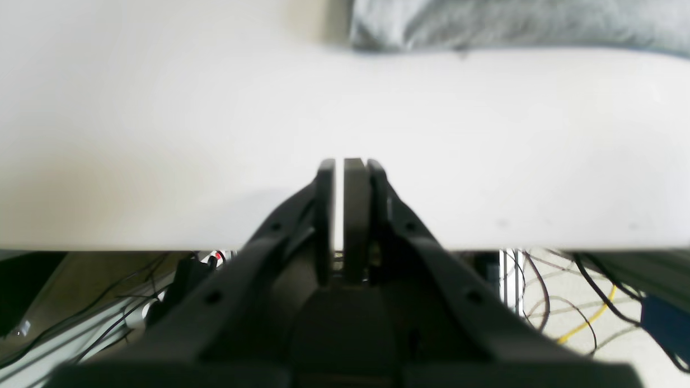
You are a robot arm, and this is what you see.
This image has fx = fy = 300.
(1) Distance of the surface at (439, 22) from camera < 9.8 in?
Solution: yes
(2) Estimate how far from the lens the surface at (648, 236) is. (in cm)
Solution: 13.4 cm
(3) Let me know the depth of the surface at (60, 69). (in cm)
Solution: 17.1 cm
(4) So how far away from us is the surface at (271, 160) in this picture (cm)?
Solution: 16.0 cm
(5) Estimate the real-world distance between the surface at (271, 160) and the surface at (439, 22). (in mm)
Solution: 103 mm
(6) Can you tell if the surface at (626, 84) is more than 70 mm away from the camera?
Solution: yes
